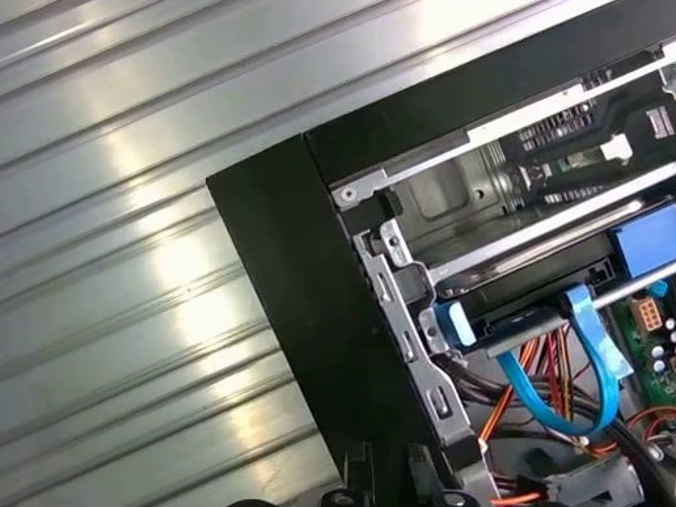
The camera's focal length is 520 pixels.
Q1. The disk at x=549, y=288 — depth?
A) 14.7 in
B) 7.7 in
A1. B)

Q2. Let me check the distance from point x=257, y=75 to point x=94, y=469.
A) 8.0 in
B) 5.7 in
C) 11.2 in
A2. C)

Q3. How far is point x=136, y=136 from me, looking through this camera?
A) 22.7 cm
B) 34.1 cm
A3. B)

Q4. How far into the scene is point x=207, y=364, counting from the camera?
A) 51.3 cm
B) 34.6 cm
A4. B)

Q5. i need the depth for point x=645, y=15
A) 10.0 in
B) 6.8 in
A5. B)

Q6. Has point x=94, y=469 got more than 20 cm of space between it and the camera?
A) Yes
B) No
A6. A)

